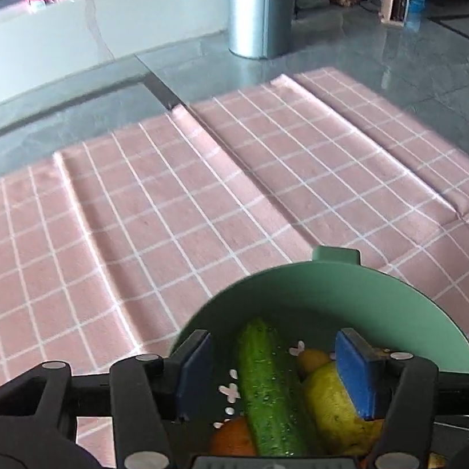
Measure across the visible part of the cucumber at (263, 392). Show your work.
Physical size ~ 3.5 cm
Edge pixels: (242, 399), (299, 383)
Size in the image = sqrt((299 - 242)**2 + (399 - 383)**2) = 59 px
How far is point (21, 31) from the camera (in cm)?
119.5
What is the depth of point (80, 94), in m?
1.346
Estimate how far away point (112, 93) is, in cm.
134.4
